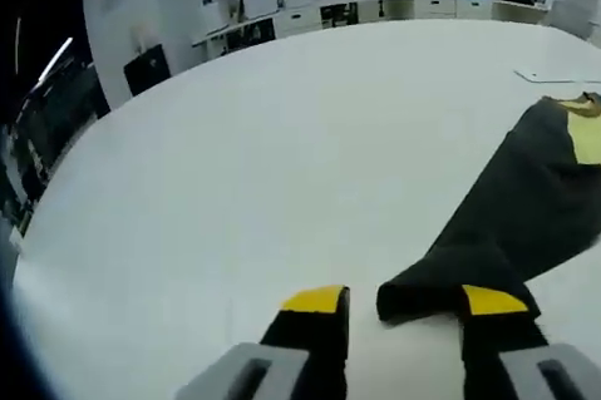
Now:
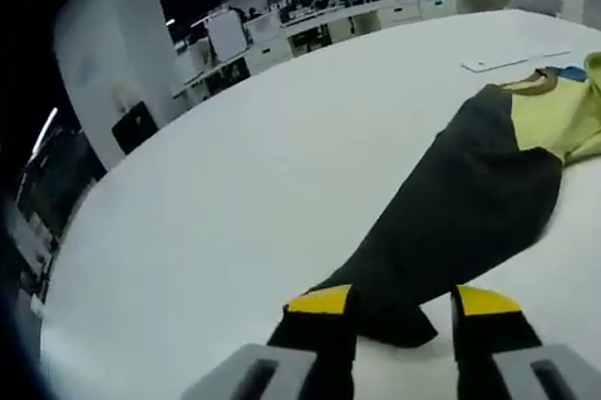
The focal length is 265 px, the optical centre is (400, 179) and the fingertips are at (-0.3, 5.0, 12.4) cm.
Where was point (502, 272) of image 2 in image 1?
[559, 273]
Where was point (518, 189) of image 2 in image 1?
[578, 201]
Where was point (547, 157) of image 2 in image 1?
out of view
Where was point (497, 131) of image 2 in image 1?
[559, 142]
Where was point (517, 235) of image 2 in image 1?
[580, 240]
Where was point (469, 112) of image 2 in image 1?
[533, 119]
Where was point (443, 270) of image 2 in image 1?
[525, 262]
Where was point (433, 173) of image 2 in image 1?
[509, 171]
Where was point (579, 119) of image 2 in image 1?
out of view
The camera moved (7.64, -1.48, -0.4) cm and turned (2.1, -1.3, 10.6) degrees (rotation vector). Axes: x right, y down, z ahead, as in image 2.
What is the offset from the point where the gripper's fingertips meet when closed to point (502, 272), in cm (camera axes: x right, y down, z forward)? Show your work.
In image 1: (559, 273)
Lens distortion: too large to triangulate
Depth ≈ 17.0 cm
Right of the camera ≈ 7.2 cm
Down from the camera ≈ 6.6 cm
From the fingertips = (right, down, depth) - fingertips = (7.2, 6.6, 17.0) - (-0.3, 5.0, 12.4) = (7.5, 1.6, 4.6) cm
Is that point where the fingertips would close? no
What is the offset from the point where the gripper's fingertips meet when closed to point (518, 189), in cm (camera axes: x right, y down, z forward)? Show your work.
In image 1: (578, 201)
Lens distortion: too large to triangulate
Depth ≈ 19.9 cm
Right of the camera ≈ 9.5 cm
Down from the camera ≈ 0.9 cm
From the fingertips = (right, down, depth) - fingertips = (9.5, 0.9, 19.9) - (-0.3, 5.0, 12.4) = (9.8, -4.1, 7.5) cm
Is that point where the fingertips would close? no
